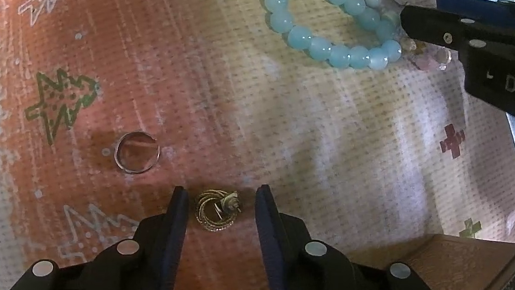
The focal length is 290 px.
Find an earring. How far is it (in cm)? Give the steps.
Location: (216, 214)
Opposite edges: (195, 210), (240, 210)
Span in pixels = 240 - 195 = 45 px
Physical span ~ 1.9 cm
Depth = focal length * physical span / span in pixels = 290 * 1.9 / 45 = 12.2 cm
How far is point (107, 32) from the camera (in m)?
0.127
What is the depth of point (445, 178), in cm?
12.1
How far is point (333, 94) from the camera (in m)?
0.126
